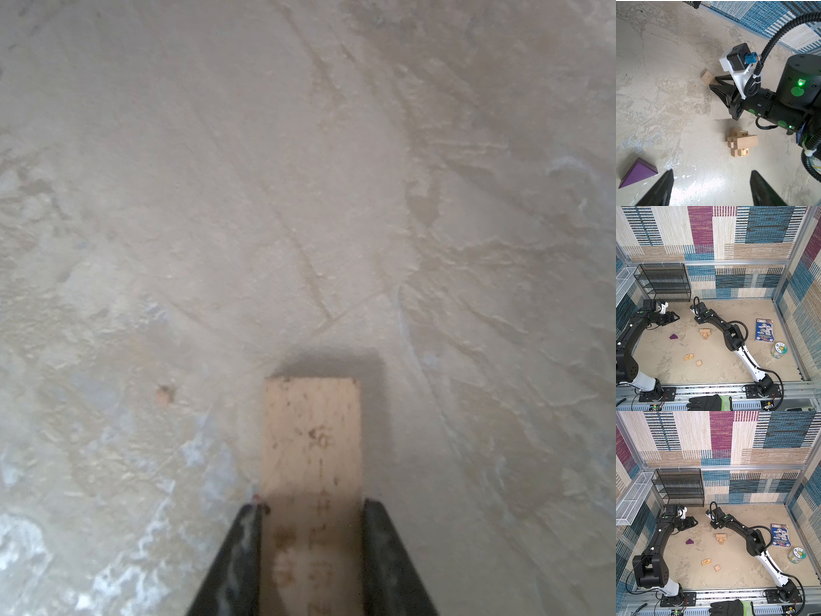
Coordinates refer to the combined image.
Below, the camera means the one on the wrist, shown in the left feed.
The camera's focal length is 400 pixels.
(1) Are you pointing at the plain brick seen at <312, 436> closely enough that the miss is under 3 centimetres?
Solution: Yep
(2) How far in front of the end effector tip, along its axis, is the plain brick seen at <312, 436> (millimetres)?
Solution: 13 millimetres.
